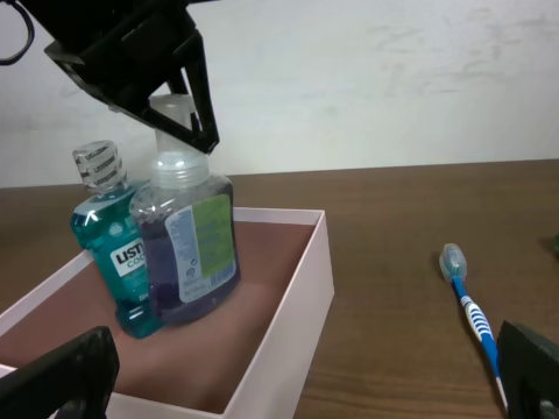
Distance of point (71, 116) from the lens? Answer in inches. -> 27.5
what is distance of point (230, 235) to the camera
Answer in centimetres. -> 30.0
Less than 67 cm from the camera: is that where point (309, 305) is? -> Yes
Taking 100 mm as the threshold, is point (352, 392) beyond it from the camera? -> Yes
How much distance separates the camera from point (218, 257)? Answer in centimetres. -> 30.0
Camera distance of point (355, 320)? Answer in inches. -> 13.0
